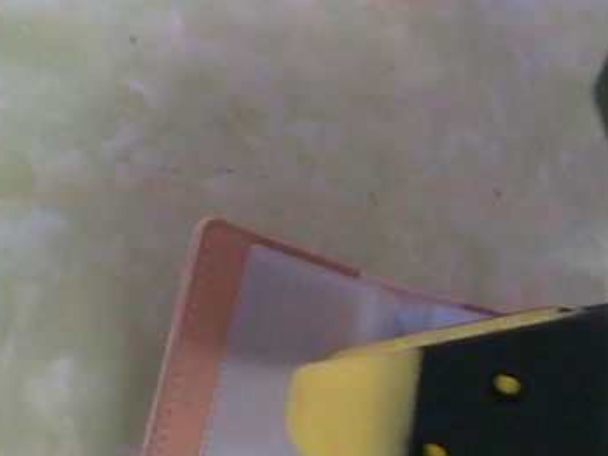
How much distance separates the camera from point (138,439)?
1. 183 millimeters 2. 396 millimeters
1.
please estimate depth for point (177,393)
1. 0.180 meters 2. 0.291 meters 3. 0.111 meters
1.
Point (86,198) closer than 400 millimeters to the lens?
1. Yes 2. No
1.
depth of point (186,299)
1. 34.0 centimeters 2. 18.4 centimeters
2.
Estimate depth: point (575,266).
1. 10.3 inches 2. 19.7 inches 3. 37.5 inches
1.
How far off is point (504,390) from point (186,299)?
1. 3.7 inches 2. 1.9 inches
1.
